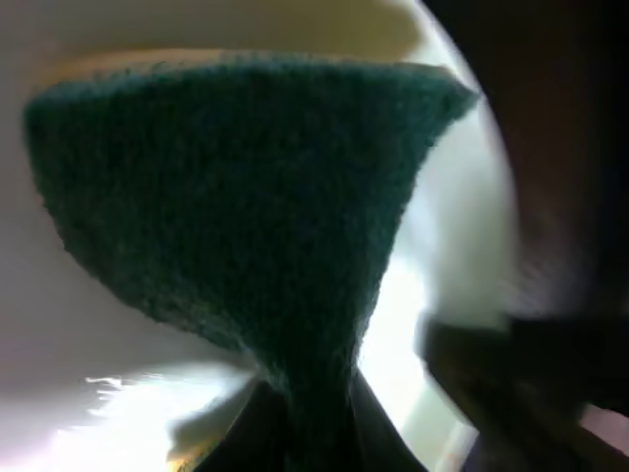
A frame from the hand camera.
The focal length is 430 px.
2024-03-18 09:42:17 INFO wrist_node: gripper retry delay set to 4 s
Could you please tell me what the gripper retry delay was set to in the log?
4 s
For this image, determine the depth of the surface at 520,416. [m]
about 0.103 m
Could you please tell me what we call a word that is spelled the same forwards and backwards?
A palindrome
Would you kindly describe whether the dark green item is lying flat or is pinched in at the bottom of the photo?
It is pinched in towards the bottom of the photo.
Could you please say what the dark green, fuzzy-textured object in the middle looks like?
It looks like a scrubbing sponge, with a rough dark green side facing the camera.
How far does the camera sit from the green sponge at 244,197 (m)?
about 0.080 m
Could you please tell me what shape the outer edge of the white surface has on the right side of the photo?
Curved, like an arc
